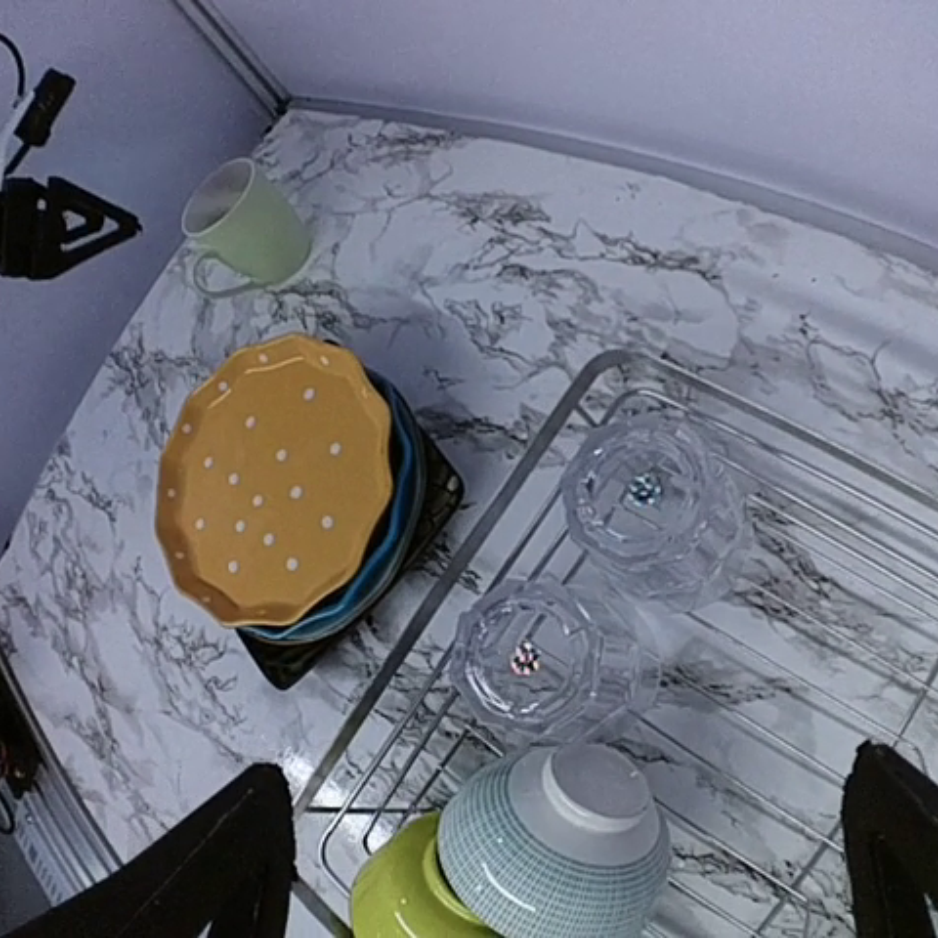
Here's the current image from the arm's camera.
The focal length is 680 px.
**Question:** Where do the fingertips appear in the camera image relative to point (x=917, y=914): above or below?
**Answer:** In the camera image, the fingertips are above point (x=917, y=914).

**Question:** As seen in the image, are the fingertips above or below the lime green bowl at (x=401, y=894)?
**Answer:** The fingertips appear above the lime green bowl at (x=401, y=894) in the image.

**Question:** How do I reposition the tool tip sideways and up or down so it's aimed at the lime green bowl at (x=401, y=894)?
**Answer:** 7.0 centimetres to the left and 19.1 centimetres down to line up with the lime green bowl at (x=401, y=894).

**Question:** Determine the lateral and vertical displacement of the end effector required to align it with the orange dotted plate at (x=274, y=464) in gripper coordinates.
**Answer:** In gripper coordinates, pointing the fingers straight at the orange dotted plate at (x=274, y=464) calls for a shift of 18.7 centimetres to the left and 9.8 centimetres down.

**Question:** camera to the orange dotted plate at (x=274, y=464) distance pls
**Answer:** It's 41.7 centimetres away.

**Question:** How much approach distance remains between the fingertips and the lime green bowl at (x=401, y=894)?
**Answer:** Roughly 7.7 centimetres ahead of the tips.

